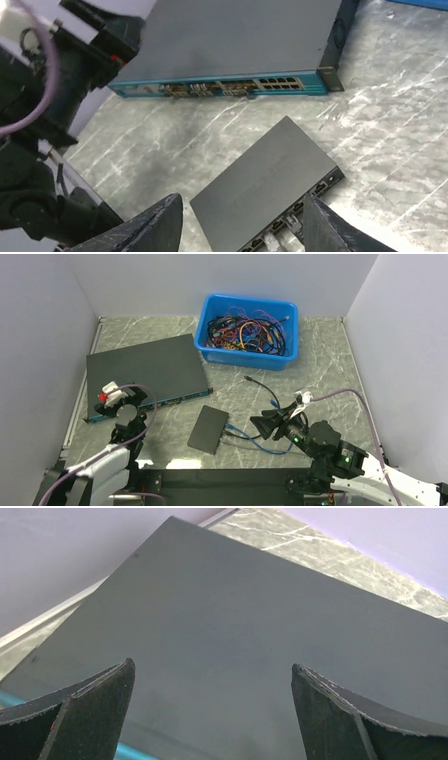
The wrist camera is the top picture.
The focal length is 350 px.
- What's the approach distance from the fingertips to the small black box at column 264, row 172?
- 15.8cm
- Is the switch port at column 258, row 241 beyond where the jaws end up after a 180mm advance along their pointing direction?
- No
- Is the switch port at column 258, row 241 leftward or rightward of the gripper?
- Right
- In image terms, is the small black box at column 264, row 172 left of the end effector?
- No
